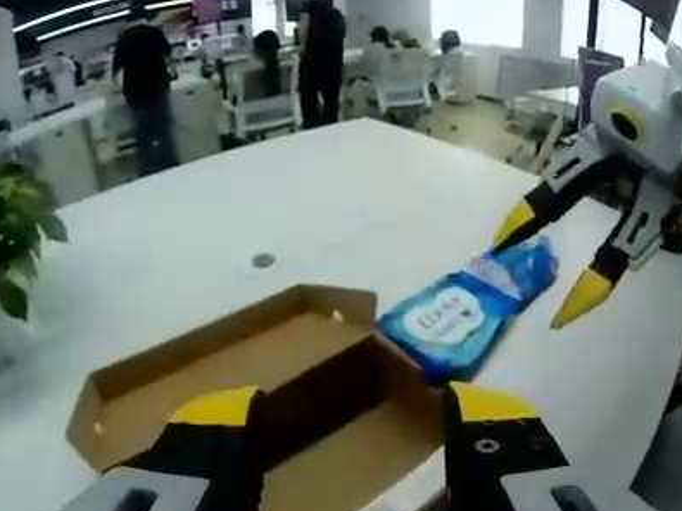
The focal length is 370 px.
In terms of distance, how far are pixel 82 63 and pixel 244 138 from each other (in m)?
4.765

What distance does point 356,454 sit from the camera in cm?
32.1

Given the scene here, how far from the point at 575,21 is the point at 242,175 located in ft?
15.651

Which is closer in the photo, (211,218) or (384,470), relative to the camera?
(384,470)

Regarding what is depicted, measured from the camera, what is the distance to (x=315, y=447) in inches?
12.97

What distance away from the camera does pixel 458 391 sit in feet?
0.333

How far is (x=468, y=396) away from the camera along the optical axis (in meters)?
0.096

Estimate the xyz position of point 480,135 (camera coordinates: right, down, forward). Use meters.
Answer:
(1.447, -1.229, 3.436)

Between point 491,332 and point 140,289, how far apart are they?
527 mm

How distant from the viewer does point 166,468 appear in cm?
6.7

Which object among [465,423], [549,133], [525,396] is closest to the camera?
[465,423]

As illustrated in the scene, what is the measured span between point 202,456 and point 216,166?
0.986 metres

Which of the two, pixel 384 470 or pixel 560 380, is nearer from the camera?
pixel 384 470

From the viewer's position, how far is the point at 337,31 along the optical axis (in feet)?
8.921

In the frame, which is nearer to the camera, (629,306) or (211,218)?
(629,306)

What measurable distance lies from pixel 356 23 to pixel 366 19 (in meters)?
0.268

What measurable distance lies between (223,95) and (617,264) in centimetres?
313.9

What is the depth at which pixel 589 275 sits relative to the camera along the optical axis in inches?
7.80

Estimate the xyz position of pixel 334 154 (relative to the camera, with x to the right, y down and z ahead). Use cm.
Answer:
(-2.0, -27.9, 98.4)

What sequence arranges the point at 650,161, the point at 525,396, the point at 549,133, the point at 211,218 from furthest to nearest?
the point at 549,133, the point at 211,218, the point at 525,396, the point at 650,161

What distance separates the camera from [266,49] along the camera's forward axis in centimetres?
215.2

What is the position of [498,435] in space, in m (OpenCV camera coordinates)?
(0.037, 0.045, 0.075)

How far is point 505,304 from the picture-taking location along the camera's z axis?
1.428ft
